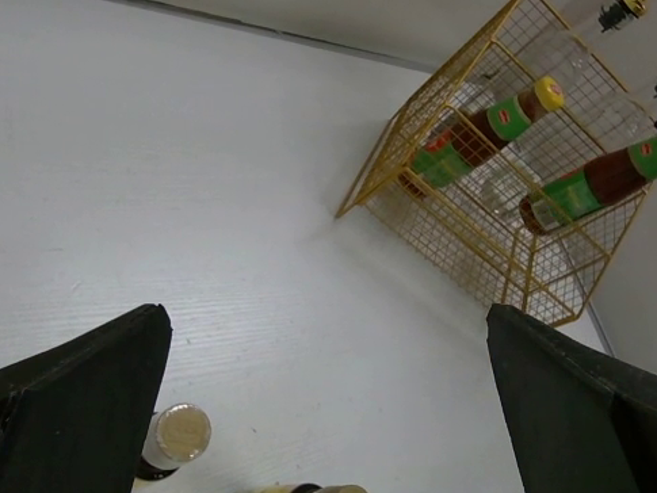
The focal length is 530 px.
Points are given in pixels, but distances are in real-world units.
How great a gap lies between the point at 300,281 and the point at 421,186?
0.165 m

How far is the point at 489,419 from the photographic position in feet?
1.900

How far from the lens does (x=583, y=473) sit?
88 millimetres

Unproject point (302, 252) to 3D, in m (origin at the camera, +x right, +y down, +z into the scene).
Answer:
(-0.026, 0.006, 0.538)

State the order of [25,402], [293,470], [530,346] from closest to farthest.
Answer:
[25,402], [530,346], [293,470]

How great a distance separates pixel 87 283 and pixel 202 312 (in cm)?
9.2

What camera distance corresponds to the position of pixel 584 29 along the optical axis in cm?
84.6

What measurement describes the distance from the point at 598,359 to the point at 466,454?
1.616 ft

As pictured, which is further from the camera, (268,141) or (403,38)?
(403,38)

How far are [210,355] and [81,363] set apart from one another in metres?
0.346

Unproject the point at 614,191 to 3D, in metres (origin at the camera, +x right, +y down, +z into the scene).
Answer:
(0.291, -0.056, 0.527)

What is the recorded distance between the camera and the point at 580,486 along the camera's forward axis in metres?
0.089

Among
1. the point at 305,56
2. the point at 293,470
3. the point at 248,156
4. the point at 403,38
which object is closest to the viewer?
the point at 293,470

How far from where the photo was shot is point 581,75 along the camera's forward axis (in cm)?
55.9

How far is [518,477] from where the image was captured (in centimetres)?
56.4

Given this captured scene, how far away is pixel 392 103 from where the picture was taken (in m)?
0.739

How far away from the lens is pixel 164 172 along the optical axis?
0.491 metres

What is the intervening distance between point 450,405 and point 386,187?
26.4 centimetres

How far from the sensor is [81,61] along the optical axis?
49.5 centimetres

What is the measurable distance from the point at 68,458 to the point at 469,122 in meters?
0.495

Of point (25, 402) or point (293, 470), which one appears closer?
point (25, 402)

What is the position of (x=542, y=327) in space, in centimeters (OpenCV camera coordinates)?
(4.9, 1.8, 11.8)

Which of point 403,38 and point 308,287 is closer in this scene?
point 308,287
